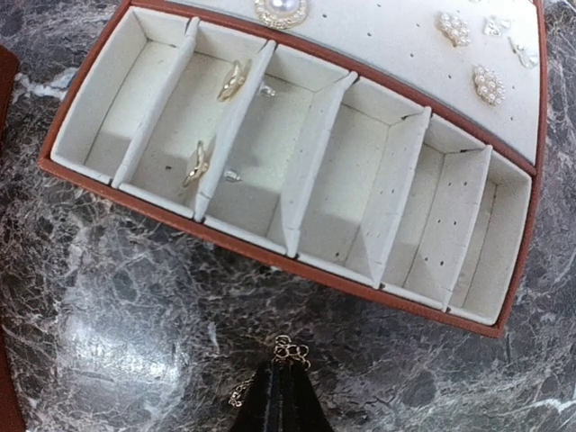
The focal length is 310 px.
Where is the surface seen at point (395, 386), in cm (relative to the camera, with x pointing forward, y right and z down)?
(10.0, 4.4, 6.5)

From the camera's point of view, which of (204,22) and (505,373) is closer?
(204,22)

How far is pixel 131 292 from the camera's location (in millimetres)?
94

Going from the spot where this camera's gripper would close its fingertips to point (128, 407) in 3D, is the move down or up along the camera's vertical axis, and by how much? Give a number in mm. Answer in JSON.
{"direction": "down", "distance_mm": 20}

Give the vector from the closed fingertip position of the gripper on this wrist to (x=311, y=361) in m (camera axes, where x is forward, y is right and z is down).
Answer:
(0.005, 0.011, -0.002)

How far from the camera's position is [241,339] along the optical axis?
96 millimetres

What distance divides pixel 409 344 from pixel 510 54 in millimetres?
119

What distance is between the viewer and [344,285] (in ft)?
0.25

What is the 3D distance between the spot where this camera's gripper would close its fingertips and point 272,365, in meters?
0.004

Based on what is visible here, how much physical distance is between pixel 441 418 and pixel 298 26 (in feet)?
0.52

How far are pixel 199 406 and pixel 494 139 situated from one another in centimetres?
13.7

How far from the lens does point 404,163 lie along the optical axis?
0.08m

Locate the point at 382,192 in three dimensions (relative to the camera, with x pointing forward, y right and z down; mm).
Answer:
(90, 31, -7)

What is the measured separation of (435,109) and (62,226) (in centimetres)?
13.0

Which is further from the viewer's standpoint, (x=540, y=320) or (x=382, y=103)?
(x=540, y=320)

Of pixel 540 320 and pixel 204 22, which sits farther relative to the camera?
pixel 540 320

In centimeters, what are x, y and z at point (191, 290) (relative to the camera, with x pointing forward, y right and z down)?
(9.5, -2.9, 2.4)

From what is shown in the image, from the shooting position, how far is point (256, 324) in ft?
0.32

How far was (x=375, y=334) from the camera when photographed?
0.10 m

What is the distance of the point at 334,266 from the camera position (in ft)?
0.25

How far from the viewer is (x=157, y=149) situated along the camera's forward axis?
0.09 metres

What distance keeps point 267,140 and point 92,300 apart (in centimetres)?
8.2

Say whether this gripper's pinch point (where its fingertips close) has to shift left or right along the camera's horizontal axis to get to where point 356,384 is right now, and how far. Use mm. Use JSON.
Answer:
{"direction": "right", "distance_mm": 28}

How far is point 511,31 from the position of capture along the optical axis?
0.09 meters

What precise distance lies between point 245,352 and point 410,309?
5.5cm
